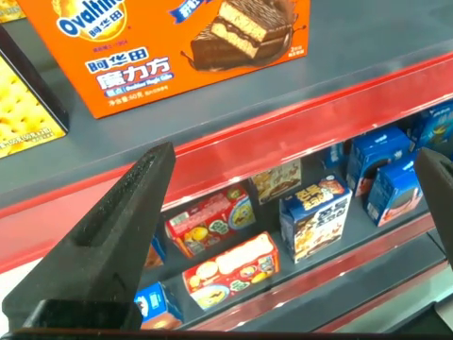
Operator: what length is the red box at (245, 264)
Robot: Approximately 14.0 centimeters
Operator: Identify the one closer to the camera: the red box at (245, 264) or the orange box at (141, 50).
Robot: The orange box
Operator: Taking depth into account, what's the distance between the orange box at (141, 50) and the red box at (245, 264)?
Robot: Approximately 34.0 centimeters
